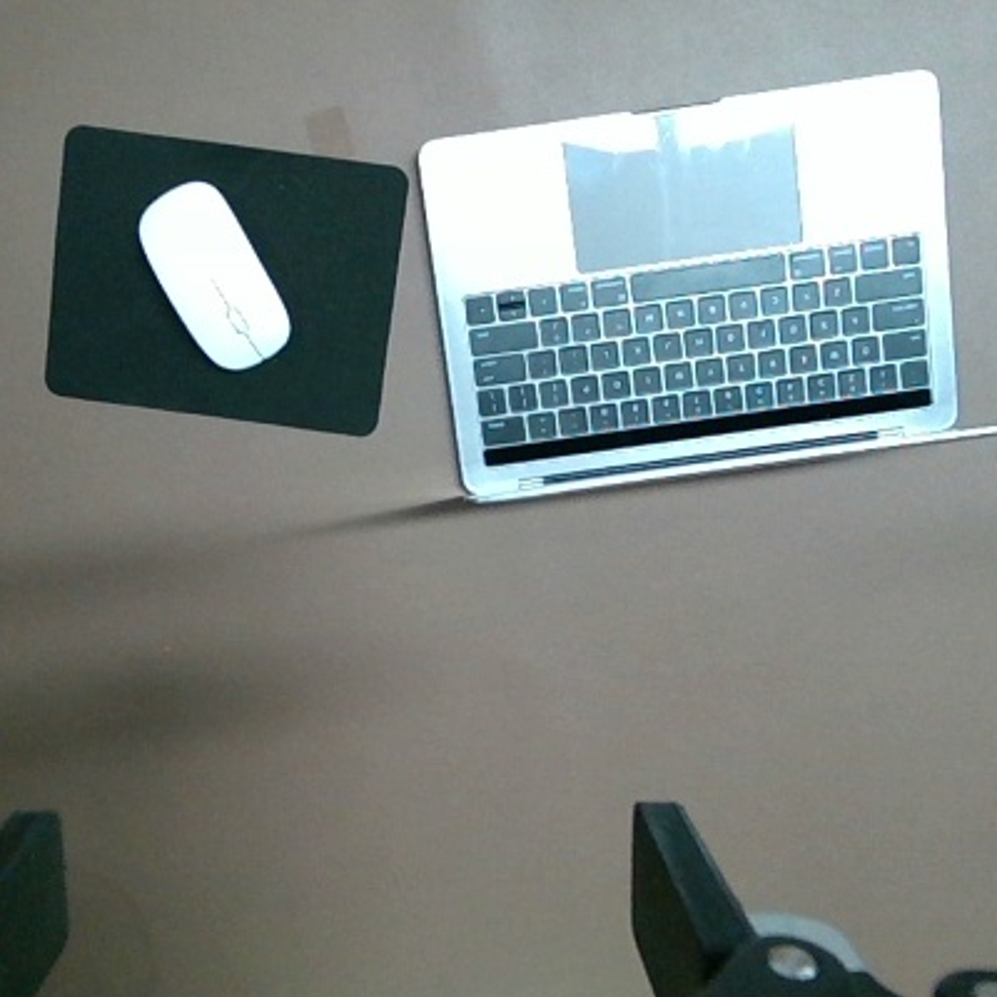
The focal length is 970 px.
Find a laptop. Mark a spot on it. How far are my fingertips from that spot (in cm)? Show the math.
Where the fingertips would meet: pixel (353, 829), depth ≈ 16.4 cm
Laptop: pixel (701, 290), depth ≈ 57.1 cm
Forward = object depth - fingertip depth = 57.1 - 16.4 = 40.7 cm
Right of the fingertips ≈ 18.0 cm
Down from the fingertips ≈ -16.5 cm
Total distance = sqrt(forward^2 + right^2 + down^2) = sqrt(40.7^2 + 18.0^2 + (-16.5)^2) = 47.5 cm
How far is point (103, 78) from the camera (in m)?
0.565
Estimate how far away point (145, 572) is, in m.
0.608
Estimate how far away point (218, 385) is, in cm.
59.1
